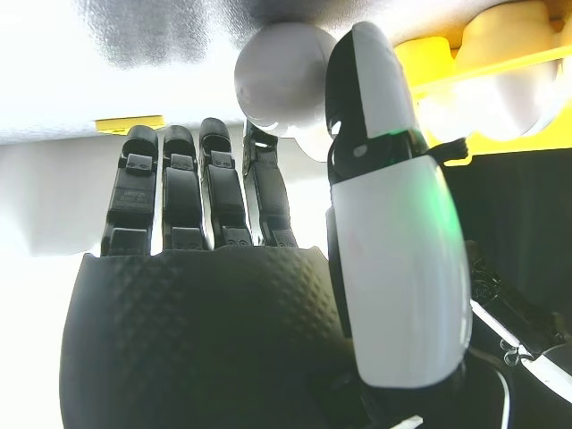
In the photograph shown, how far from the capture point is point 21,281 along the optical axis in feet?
0.997

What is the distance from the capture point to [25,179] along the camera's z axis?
30.5cm

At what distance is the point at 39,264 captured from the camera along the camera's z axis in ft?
1.016

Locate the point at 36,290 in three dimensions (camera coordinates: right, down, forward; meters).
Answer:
(-0.286, 0.076, 0.308)

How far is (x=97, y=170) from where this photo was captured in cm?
33.4

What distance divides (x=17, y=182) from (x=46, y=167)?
33 millimetres

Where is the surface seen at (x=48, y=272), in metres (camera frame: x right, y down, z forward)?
(-0.275, 0.057, 0.312)

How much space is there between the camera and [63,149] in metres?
0.320

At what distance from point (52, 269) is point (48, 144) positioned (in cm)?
14.4

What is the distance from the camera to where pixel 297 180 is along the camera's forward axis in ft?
1.470

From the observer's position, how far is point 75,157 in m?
0.325

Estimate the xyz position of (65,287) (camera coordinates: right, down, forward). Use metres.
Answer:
(-0.259, 0.075, 0.318)

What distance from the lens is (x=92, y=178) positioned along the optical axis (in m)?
0.331

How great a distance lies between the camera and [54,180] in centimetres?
31.6
